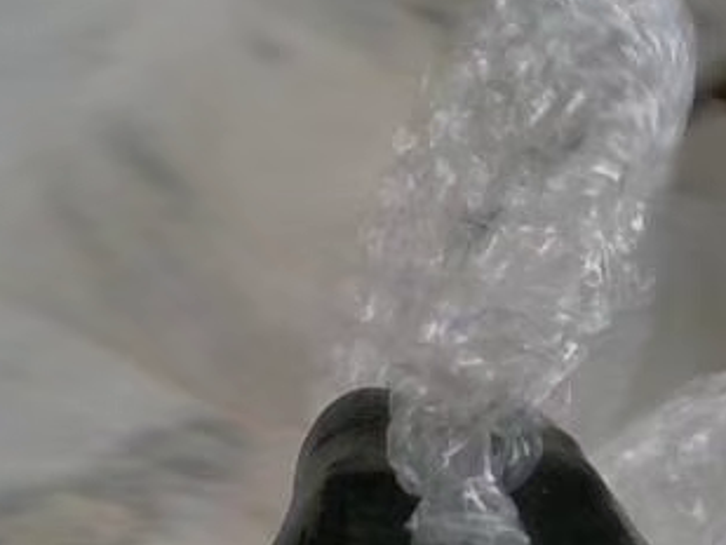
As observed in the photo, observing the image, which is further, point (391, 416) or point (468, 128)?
point (468, 128)

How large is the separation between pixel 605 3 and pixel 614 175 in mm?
32

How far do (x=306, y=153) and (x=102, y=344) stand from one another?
255mm

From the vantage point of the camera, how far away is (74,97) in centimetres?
86.4

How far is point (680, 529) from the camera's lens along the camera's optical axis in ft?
0.363

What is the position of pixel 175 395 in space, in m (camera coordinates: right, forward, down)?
(-0.158, 0.784, 0.104)

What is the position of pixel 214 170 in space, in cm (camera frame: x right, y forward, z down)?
(-13.5, 86.2, -9.1)

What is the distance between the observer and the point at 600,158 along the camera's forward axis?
0.338 feet

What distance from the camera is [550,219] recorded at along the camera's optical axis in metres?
0.100

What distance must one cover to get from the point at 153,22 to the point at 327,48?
0.165 metres

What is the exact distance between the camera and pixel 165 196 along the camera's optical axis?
0.845 meters

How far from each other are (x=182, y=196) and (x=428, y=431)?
797 millimetres

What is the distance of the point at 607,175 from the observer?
10.3 cm

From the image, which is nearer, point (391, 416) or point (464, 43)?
point (391, 416)

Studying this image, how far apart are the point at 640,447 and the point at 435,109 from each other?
49 mm

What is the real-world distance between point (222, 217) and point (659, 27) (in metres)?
0.746

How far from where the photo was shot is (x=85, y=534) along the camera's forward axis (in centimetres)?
72.3

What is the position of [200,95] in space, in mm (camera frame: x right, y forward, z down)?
(-151, 886, -162)

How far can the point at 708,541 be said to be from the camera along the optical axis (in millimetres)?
110

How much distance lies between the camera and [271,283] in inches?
32.84
